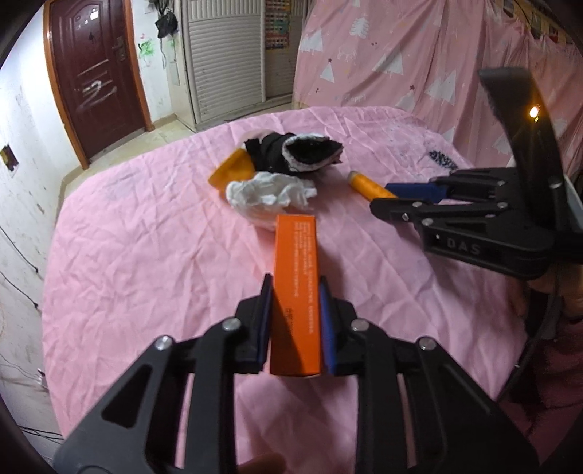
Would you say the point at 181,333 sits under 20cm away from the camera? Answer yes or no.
yes
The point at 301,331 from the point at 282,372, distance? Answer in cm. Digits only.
2.1
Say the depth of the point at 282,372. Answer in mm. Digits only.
82
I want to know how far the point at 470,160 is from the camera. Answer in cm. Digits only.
93.0
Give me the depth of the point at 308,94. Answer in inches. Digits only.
58.4
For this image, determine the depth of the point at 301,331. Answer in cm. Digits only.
9.4
